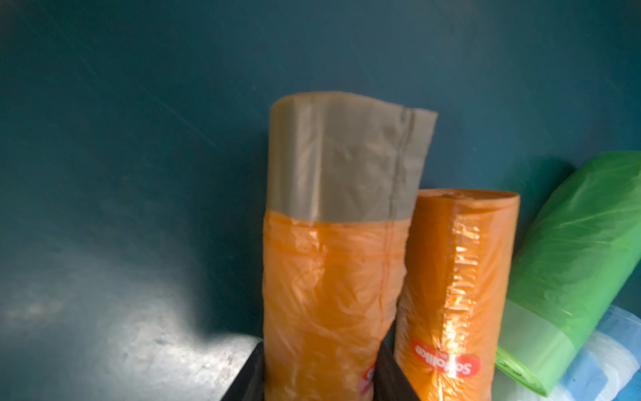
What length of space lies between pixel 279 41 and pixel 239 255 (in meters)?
0.078

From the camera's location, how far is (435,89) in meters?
0.110

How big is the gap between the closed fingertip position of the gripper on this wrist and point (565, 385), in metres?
0.155

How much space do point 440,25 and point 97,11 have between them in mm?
130

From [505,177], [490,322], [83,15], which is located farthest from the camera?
[505,177]

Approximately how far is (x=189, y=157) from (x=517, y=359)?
0.172 metres

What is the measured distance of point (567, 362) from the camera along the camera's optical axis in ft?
0.368

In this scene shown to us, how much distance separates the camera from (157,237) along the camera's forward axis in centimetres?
8.1

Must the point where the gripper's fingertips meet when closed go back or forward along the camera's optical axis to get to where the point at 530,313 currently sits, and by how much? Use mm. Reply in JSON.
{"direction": "forward", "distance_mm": 23}

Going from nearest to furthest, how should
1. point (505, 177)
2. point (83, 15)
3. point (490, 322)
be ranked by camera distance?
point (83, 15) → point (490, 322) → point (505, 177)

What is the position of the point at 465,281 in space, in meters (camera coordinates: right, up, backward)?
(0.055, -0.023, -0.082)

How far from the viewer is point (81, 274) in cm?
7.6

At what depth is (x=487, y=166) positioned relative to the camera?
0.131 meters

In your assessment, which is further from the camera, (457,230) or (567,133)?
(567,133)

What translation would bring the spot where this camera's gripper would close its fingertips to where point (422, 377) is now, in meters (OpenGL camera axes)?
(0.045, -0.014, 0.000)

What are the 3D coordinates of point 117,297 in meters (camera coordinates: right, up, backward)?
(-0.072, -0.028, -0.081)

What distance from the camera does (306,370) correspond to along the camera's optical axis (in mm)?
67

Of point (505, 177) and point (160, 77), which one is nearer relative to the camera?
point (160, 77)

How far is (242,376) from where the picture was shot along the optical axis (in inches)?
2.83

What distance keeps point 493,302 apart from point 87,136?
5.90 inches

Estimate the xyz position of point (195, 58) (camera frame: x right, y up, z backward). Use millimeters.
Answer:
(-41, 49, -76)

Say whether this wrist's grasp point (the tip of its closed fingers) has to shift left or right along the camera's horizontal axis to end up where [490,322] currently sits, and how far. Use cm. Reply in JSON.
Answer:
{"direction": "right", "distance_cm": 6.8}

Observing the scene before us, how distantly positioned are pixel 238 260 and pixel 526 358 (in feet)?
0.476

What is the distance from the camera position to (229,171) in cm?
8.5

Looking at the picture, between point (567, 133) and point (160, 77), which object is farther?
point (567, 133)

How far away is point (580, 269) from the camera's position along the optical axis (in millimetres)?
118

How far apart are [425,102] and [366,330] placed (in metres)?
0.101
